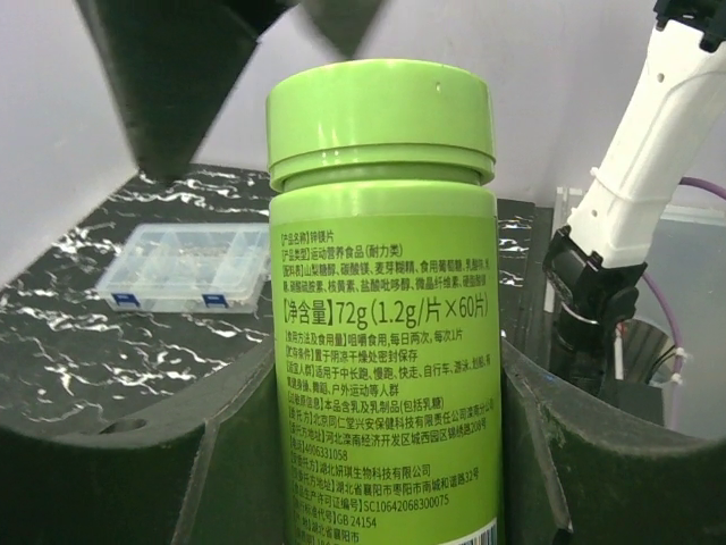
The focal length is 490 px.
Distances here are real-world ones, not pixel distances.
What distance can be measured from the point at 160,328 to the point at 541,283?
1.604ft

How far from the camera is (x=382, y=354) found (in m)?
0.086

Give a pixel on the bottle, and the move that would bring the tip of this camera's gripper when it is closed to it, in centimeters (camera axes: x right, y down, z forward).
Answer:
(382, 342), offset (-0.5, -0.7, -6.3)

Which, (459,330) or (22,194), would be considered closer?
(459,330)

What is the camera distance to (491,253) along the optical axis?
0.097 m

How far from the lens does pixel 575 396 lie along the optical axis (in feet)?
0.290

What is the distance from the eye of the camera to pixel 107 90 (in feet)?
2.798

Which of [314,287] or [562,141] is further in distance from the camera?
[562,141]

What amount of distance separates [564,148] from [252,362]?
2.280 feet

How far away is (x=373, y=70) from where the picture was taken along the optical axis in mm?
86

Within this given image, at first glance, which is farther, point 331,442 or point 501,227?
point 501,227

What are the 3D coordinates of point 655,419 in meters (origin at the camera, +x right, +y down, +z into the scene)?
(0.293, 0.147, 0.466)

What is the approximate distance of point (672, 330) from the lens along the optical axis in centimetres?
53.6

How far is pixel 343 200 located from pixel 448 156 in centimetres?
2.1

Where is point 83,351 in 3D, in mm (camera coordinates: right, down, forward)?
(-340, 97, 620)

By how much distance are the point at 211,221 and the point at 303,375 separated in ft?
2.422

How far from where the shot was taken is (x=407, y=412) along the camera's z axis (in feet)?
0.283

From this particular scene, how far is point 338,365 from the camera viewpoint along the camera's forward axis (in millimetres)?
88
